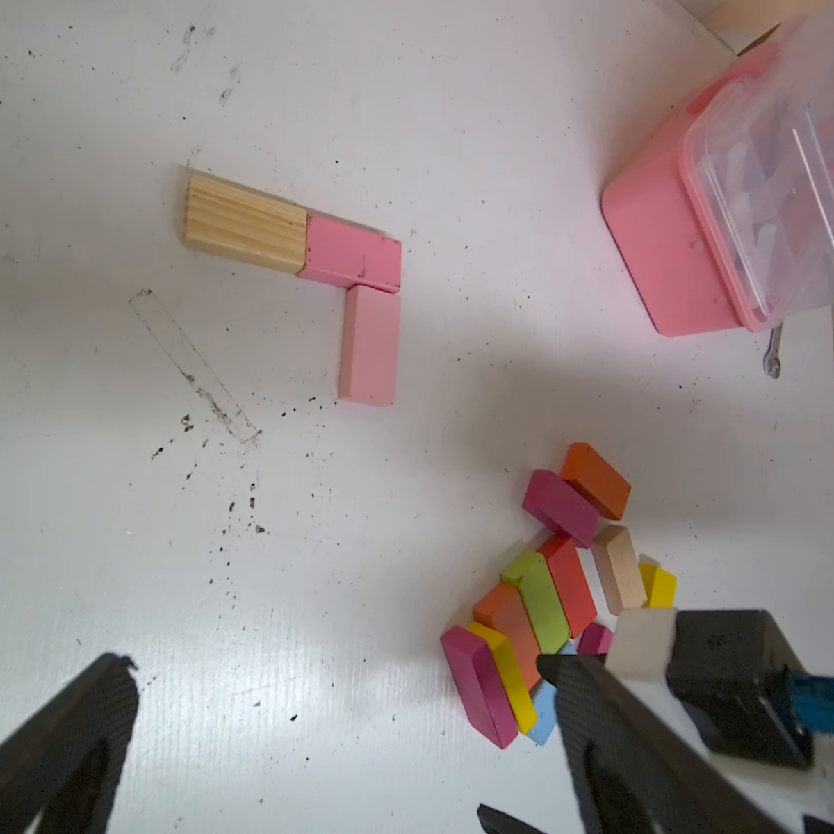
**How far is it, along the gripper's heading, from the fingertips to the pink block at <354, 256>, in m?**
0.205 m

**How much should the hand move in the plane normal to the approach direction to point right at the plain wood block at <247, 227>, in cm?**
5.0 cm to the left and 6.2 cm up

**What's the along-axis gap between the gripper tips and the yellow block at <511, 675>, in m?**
0.118 m

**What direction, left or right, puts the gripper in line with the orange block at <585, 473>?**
Right

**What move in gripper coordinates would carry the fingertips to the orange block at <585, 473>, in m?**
0.171 m to the right, 0.099 m down and 0.221 m forward

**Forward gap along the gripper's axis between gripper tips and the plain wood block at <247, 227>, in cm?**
18.4 cm

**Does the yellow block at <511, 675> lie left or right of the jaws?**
Right

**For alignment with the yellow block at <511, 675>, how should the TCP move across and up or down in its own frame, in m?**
0.096 m to the right and 0.165 m down

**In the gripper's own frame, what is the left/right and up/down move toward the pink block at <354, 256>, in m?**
0.003 m to the right and 0.046 m up

